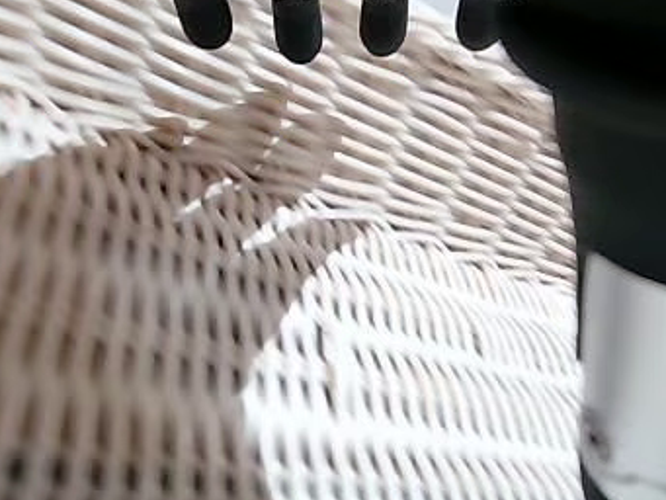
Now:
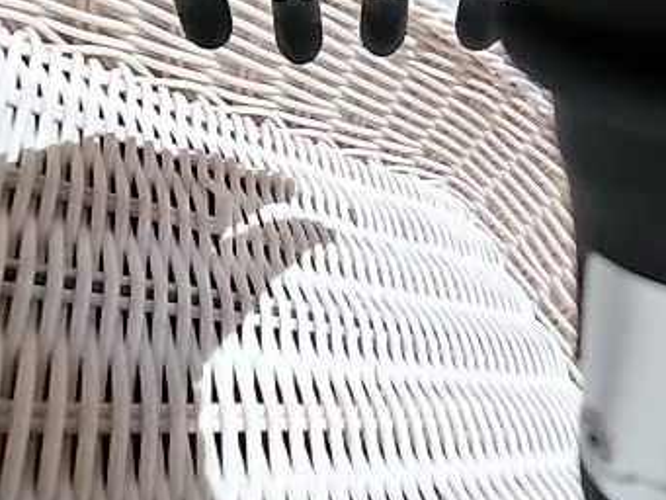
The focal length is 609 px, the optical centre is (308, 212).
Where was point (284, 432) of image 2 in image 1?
out of view
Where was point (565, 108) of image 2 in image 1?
on the gripper
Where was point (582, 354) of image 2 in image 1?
on the gripper
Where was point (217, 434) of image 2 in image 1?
out of view
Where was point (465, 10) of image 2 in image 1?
on the gripper
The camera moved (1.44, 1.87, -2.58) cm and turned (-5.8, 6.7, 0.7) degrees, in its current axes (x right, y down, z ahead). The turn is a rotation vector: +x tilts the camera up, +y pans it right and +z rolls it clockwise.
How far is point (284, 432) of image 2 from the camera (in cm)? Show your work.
Same point in image 1: out of view, so can't triangulate
Estimated depth ≈ 13.8 cm
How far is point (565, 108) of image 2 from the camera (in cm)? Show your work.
Same point in image 1: it moves with the camera, so can't triangulate
Estimated depth ≈ 5.8 cm
